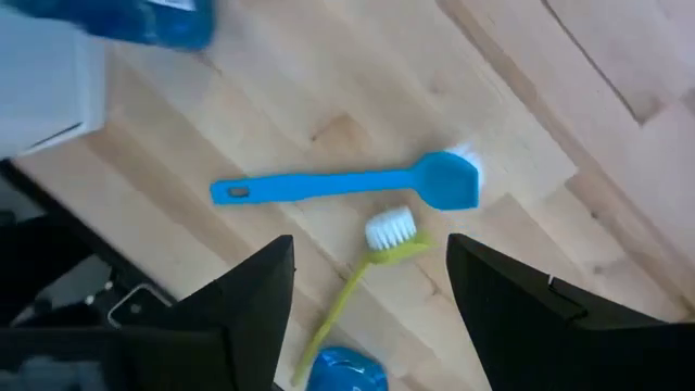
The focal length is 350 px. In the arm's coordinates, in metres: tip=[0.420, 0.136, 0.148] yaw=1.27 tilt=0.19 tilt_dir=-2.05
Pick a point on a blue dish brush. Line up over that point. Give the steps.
Blue dish brush: at (348, 187)
Where the gripper would land: (400, 150)
Gap right in the picture ~ -0.035 m
Gap up in the picture ~ -0.026 m
Picture right, in the arm's axes = (cos(yaw), sin(yaw)) = (cos(1.27), sin(1.27)) = (0.296, 0.955)
Picture up, in the arm's axes = (-sin(yaw), cos(yaw)) = (-0.955, 0.296)
Move = gap right * picture right + gap up * picture up = -0.035 * (0.296, 0.955) + (-0.026) * (-0.955, 0.296) = (0.014, -0.041) m
Goal = tip + move = (0.420, 0.136) + (0.014, -0.041) = (0.434, 0.095) m
Length of the move = sqrt(0.014**2 + (-0.041)**2) = 0.043 m
Lined up before moving (within 0.02 m)? 0.043 >= 0.02, so no
